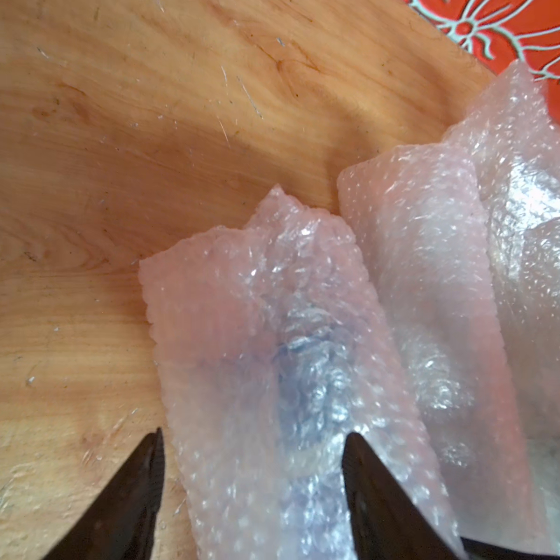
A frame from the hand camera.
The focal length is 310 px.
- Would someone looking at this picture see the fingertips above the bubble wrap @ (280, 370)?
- No.
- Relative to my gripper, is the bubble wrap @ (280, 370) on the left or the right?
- Should be right.
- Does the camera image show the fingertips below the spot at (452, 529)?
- No.
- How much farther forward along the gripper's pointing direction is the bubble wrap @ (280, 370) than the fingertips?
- 1.5 in more.
